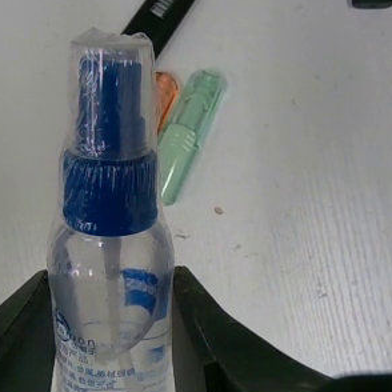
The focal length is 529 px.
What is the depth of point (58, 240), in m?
0.13
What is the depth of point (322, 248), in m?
0.31
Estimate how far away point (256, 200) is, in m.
0.32
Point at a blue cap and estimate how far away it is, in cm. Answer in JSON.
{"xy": [111, 193], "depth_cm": 11.5}
